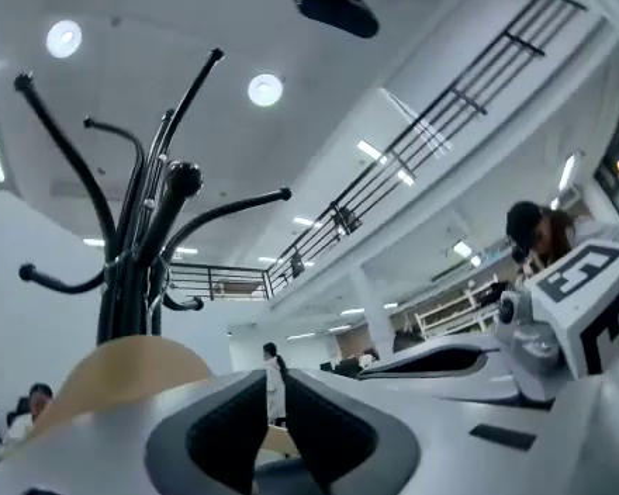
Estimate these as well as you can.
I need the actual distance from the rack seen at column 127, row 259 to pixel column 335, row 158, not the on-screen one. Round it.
5.3 m

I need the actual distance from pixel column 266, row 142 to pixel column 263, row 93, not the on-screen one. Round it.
1.4 m

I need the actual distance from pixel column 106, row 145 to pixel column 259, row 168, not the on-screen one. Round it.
3.5 m

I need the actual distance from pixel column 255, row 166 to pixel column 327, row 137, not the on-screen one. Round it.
1.8 m

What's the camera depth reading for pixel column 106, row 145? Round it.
3.0 m

